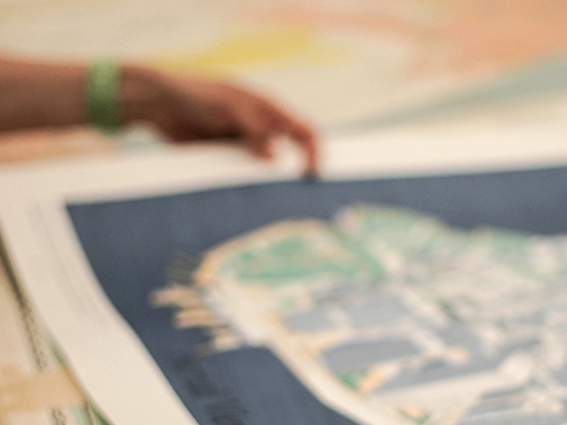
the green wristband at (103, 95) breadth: 29 mm.
